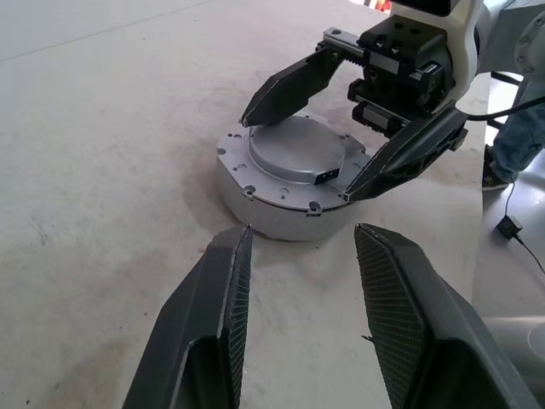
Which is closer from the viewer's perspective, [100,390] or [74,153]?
[100,390]

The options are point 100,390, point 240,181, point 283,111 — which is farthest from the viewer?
point 283,111

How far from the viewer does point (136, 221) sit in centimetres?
18.0

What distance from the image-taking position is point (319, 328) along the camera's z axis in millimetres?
157

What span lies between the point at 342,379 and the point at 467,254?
12.3 cm

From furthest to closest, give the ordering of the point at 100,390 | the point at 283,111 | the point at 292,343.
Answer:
the point at 283,111 > the point at 292,343 > the point at 100,390

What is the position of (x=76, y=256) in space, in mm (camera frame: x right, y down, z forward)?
(-94, 24, 160)

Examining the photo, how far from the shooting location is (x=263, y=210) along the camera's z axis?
0.172 metres

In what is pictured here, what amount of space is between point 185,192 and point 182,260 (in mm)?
47

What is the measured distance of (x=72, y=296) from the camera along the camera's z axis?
0.479ft

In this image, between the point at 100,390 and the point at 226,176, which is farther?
the point at 226,176

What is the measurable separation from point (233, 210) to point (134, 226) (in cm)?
5.3

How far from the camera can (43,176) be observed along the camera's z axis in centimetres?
18.9

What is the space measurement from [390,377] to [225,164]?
13.3cm

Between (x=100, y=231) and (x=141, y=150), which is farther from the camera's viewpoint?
(x=141, y=150)

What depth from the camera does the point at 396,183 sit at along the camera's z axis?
0.518 feet

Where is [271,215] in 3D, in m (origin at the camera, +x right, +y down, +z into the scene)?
(-0.001, 0.004, 0.173)

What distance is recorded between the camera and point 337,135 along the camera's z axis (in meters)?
0.210

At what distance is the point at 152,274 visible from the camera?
0.528ft

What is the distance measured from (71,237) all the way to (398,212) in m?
0.195

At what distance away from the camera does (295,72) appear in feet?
0.627

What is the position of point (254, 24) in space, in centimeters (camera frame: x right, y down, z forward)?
(-2.4, -22.9, 41.8)
